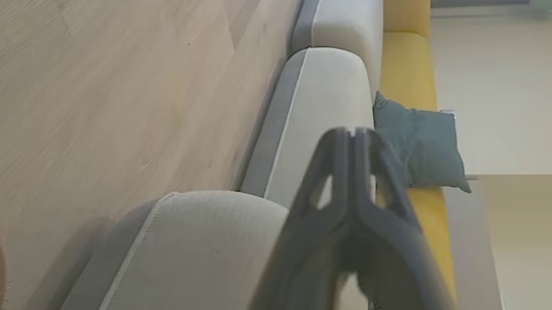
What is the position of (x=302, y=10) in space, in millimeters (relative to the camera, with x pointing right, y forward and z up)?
(106, 2102, 612)

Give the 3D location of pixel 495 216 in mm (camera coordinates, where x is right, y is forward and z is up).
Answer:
(1159, 2599, -335)

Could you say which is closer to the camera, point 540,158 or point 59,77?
point 59,77

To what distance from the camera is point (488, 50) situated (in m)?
3.254

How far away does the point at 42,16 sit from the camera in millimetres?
720

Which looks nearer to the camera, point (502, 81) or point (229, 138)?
point (229, 138)

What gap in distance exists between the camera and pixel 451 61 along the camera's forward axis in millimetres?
3211

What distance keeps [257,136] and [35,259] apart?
0.940m

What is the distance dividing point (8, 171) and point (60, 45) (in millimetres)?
190

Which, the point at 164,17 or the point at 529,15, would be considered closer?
the point at 164,17

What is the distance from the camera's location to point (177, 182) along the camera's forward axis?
3.729ft

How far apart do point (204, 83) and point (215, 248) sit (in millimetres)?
610

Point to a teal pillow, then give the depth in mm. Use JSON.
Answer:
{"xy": [424, 143], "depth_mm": 2043}

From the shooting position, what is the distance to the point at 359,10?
6.660 ft

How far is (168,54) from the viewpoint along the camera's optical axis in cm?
107.5

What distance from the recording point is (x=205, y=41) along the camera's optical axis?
4.096 ft

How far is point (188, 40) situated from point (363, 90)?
29.65 inches

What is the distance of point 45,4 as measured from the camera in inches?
28.41
